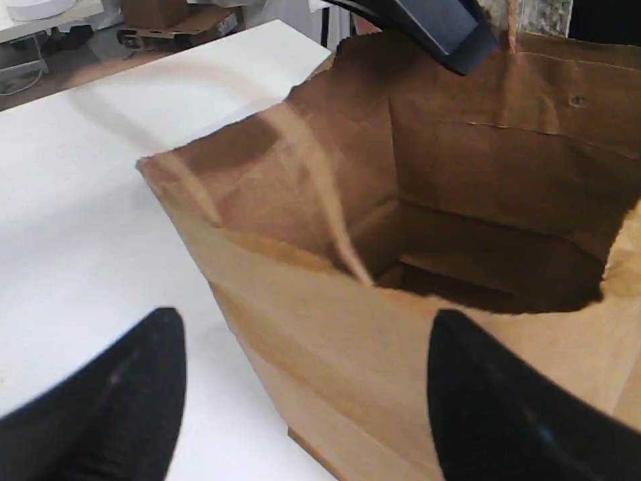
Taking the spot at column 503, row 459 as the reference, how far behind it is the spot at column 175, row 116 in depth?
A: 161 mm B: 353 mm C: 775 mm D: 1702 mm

C

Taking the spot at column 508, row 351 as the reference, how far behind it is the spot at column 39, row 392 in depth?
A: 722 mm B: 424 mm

B

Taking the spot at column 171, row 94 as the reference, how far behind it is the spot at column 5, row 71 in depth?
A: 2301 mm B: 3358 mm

A

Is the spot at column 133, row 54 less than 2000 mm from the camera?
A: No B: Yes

A

